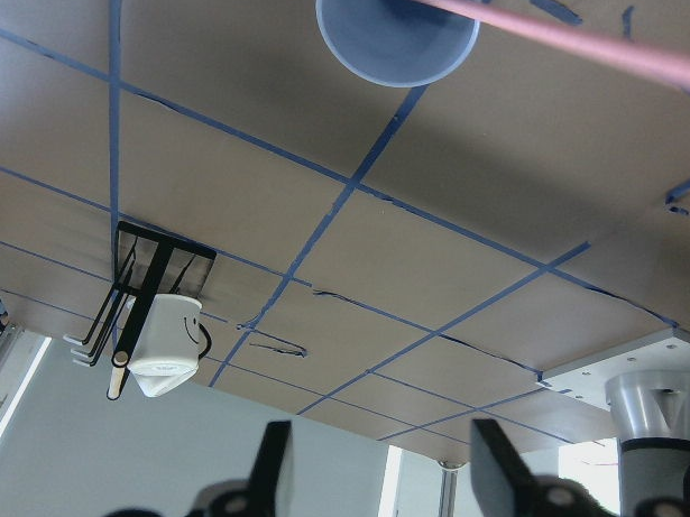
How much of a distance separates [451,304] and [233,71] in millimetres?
413

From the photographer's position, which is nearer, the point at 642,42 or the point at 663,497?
the point at 642,42

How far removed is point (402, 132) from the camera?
45.2cm

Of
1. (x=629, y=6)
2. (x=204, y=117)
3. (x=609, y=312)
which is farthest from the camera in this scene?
(x=609, y=312)

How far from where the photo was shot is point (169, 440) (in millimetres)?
1672

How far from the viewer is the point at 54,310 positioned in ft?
3.453

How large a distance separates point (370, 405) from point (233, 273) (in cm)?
55.0

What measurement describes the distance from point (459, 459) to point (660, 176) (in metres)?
1.139

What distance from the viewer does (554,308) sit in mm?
648

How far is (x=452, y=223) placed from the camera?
1.789 feet

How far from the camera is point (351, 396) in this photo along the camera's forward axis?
3.706ft

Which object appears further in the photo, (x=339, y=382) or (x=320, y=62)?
(x=339, y=382)

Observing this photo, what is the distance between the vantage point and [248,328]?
917 millimetres

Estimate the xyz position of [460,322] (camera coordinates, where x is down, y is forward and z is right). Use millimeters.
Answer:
(89, 730, 161)

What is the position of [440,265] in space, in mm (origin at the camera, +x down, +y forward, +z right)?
(8, 617, 113)

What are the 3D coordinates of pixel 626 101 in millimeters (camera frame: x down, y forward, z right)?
(-115, 381, 205)

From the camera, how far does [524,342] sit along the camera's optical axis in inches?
29.25

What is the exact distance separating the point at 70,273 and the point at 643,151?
83.8 centimetres

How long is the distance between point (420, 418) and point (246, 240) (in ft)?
2.271

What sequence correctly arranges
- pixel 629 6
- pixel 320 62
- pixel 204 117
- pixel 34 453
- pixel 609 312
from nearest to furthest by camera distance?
pixel 629 6
pixel 320 62
pixel 204 117
pixel 609 312
pixel 34 453

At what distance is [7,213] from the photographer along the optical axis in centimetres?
73.3

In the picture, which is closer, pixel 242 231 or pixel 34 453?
pixel 242 231

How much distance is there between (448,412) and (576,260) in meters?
0.613
